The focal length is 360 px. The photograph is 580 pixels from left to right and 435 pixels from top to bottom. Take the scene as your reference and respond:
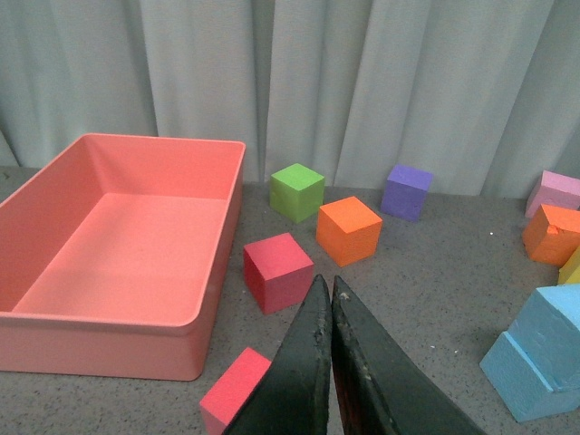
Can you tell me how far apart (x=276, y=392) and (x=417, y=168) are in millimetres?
628

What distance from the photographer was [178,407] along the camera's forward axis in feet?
1.056

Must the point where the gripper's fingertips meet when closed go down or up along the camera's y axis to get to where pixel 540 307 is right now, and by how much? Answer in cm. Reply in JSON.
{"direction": "down", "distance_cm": 5.2}

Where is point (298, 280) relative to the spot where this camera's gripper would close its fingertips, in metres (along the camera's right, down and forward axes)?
(0.000, 0.046, 0.301)

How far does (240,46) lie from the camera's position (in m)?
0.517

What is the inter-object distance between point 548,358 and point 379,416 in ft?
1.034

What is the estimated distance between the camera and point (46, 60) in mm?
553

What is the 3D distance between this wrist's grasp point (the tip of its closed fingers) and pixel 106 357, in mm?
285

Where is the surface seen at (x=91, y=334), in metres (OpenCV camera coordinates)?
(-0.158, 0.089, 0.285)

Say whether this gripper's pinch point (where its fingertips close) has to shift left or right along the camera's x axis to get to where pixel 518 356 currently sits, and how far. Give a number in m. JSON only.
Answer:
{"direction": "right", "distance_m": 0.193}

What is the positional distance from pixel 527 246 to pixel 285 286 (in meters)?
0.383

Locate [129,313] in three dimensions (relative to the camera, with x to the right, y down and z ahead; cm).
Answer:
(-17.9, 10.1, 40.1)

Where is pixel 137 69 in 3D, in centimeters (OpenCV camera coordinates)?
(-23.6, -23.8, 55.7)

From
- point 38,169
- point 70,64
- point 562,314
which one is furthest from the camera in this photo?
point 38,169

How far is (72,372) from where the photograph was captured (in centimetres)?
33.2

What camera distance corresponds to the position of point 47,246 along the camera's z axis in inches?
17.70

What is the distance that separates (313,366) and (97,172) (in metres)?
0.588

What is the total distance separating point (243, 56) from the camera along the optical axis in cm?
52.5

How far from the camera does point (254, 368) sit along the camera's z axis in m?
0.292

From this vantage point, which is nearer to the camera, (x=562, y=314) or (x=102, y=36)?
(x=562, y=314)

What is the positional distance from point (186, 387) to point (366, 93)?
45.8 cm

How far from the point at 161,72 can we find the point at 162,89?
0.082 ft

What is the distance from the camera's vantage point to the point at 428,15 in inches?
19.27

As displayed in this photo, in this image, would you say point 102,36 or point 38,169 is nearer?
point 102,36

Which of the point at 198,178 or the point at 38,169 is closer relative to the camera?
the point at 198,178

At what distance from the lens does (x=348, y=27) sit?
0.517m

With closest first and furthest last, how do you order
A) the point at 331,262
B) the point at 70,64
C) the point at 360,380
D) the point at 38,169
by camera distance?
the point at 360,380 < the point at 331,262 < the point at 70,64 < the point at 38,169
